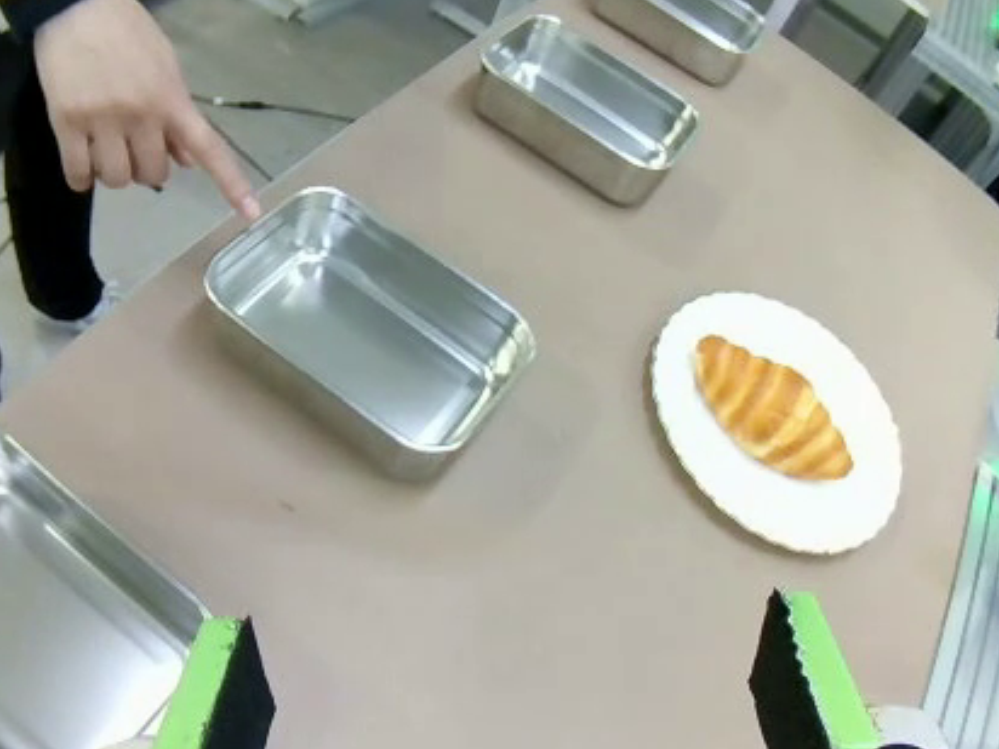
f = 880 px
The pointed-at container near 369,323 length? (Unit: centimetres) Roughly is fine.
19 cm
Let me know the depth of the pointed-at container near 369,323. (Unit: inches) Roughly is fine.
23 in
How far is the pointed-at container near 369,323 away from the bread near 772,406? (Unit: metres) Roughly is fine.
0.29 m
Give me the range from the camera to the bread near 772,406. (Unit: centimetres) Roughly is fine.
60 cm
